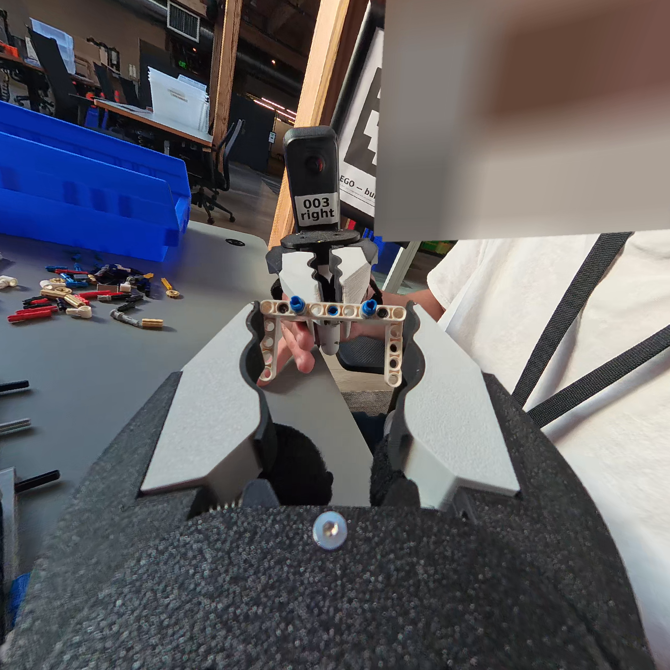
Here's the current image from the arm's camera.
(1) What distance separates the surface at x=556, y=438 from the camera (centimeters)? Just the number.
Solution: 22.4
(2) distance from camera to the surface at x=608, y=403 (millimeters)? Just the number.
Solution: 201
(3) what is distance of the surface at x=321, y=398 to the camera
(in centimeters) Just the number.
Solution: 25.7
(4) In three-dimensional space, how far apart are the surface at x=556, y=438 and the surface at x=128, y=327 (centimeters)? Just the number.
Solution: 37.1
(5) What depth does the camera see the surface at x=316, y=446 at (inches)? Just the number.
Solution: 8.3
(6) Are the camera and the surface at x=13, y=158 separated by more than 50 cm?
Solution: no
